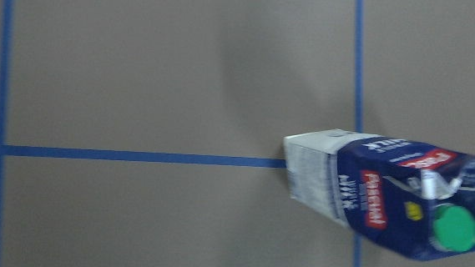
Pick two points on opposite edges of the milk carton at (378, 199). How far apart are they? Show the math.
Physical size ~ 8.2 cm
Endpoints: (371, 240), (389, 137)
Apparent size = sqrt((389 - 371)**2 + (240 - 137)**2) = 105 px
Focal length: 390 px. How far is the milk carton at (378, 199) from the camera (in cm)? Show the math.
Distance = focal length * physical size / apparent size = 390 * 8.2 / 105 = 30.5 cm
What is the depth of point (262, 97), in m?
0.446
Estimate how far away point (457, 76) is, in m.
0.508
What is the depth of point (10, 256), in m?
0.380
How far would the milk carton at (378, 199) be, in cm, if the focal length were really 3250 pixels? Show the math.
Distance = focal length * physical size / apparent size = 3250 * 8.2 / 105 = 253.8 cm
